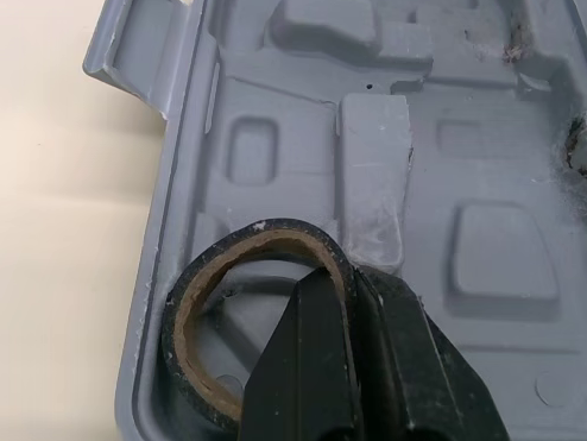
Operator: How far into the scene is pixel (140, 307), counting from the camera? [inches]
Robot: Approximately 3.6 in.
Operator: What's the depth to pixel (183, 41)? [inches]
Robot: 5.0 in from the camera.
Operator: Is pixel (332, 361) at less than 4 in from the camera?
Robot: Yes
Operator: What's the distance from my viewpoint to pixel (193, 188)? [inches]
Robot: It's about 4.4 in away.
